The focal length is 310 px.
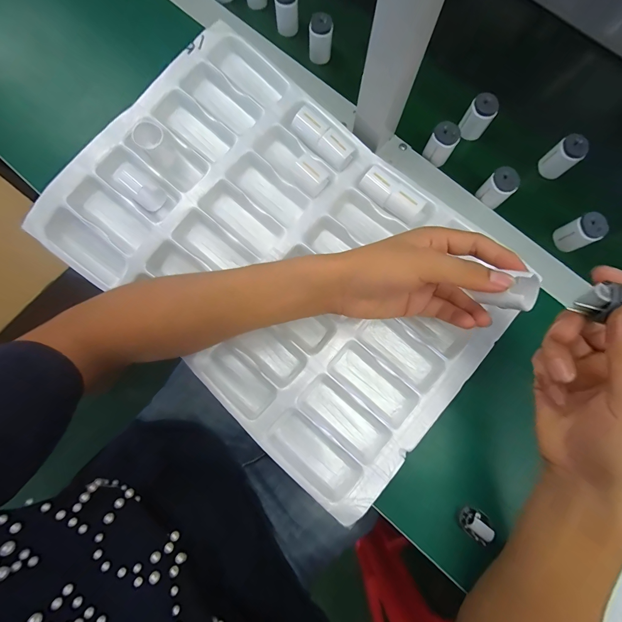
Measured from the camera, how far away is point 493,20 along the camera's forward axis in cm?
72.6

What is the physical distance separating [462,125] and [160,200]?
1.213 feet

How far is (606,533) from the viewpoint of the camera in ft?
0.67

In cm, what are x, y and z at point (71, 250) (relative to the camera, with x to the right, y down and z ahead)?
(-27.8, -7.0, 35.6)

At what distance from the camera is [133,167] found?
0.34 metres

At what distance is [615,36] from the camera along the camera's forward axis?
66.8 cm

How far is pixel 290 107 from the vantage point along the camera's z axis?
13.43 inches

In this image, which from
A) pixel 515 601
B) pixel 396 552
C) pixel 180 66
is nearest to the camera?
pixel 515 601

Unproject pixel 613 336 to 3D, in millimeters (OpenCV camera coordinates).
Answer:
(176, 15, 179)

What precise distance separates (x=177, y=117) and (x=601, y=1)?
3.026 ft

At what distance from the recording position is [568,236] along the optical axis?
34.0 centimetres

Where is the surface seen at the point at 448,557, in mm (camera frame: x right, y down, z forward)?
(140, 250, 312)

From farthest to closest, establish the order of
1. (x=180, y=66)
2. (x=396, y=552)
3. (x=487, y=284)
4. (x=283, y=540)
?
(x=396, y=552) → (x=283, y=540) → (x=180, y=66) → (x=487, y=284)

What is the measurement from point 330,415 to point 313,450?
0.125ft

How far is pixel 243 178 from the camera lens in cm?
34.6

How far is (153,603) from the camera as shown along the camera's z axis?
0.759ft

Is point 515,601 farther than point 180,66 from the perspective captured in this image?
No

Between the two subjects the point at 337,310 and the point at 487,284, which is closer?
the point at 487,284

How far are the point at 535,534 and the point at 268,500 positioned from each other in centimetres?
29.7

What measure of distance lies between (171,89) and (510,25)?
33.75 inches

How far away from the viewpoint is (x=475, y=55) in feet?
2.60

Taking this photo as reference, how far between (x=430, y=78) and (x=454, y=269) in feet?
2.98

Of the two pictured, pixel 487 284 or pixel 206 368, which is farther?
pixel 206 368
